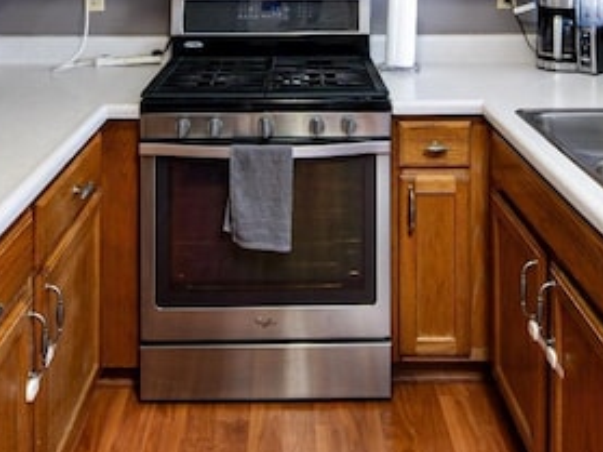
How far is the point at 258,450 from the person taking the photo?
265 centimetres

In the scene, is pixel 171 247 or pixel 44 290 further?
pixel 171 247

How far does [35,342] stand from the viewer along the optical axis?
1993mm

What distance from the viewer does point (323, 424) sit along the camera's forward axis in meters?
2.79

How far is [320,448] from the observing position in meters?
2.66

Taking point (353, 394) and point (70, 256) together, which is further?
point (353, 394)

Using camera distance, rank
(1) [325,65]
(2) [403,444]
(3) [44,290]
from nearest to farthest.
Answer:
(3) [44,290], (2) [403,444], (1) [325,65]

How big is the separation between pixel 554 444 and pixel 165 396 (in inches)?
46.6

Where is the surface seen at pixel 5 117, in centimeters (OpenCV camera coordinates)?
(-73, -27, 250)

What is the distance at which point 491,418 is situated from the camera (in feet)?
9.24

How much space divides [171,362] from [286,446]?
0.43m

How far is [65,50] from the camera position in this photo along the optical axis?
11.3 feet

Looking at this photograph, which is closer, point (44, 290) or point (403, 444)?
point (44, 290)

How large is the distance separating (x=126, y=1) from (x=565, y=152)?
1837 millimetres

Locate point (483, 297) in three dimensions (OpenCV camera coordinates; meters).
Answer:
(0.52, 0.20, 2.94)

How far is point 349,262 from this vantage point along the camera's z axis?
2.86 m

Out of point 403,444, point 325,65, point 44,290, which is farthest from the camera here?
point 325,65

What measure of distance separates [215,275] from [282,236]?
0.77 feet

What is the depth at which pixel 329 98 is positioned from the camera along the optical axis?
2741 millimetres

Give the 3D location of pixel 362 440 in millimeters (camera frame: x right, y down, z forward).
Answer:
(158, 554, 2701)

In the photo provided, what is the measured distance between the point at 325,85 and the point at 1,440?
1450mm

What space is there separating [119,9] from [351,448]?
1690mm

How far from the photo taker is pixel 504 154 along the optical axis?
2.57m
